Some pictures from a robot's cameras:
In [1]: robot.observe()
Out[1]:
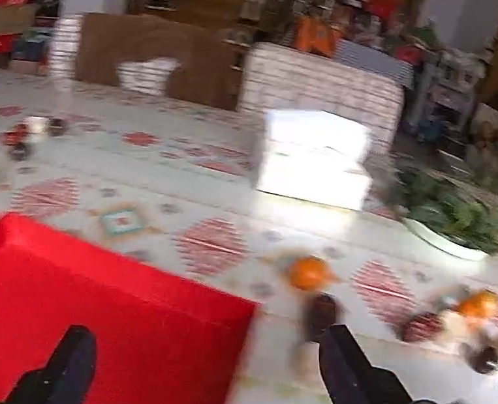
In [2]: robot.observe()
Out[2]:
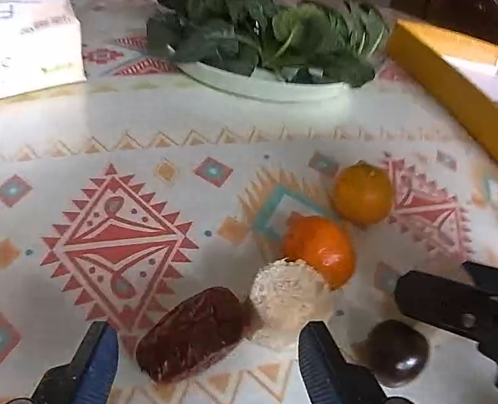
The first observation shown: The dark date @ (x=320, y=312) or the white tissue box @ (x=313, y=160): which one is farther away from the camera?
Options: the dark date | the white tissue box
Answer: the white tissue box
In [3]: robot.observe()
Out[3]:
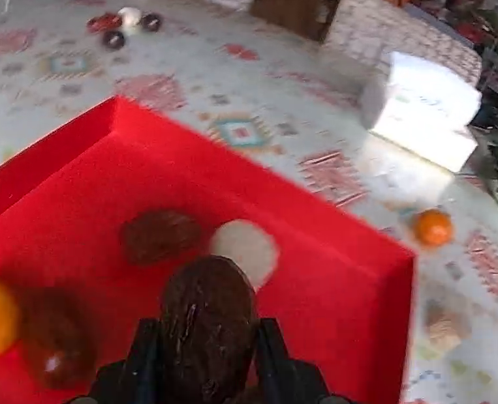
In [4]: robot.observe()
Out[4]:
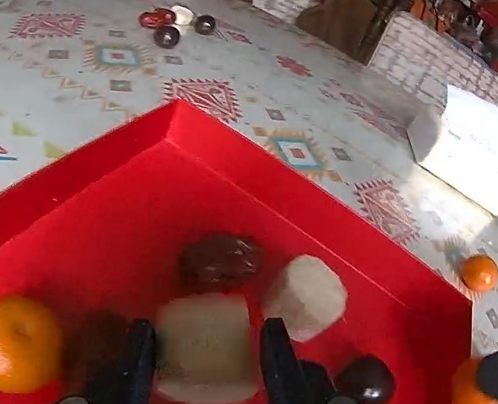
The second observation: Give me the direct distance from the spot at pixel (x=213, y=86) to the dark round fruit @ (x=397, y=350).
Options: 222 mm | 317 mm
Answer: 222 mm
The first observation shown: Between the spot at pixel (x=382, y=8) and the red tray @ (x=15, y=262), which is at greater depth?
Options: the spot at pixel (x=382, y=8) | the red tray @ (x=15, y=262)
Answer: the spot at pixel (x=382, y=8)
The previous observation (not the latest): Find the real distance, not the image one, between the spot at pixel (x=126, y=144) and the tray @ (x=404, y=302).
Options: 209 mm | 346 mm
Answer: 209 mm
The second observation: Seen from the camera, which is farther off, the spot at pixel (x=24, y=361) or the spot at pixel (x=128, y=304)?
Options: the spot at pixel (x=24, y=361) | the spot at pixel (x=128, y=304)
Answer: the spot at pixel (x=128, y=304)
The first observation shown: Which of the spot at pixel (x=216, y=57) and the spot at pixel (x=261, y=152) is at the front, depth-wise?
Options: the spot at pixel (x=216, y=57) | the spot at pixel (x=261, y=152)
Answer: the spot at pixel (x=261, y=152)
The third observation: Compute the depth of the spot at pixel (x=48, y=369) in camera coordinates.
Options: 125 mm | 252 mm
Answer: 125 mm
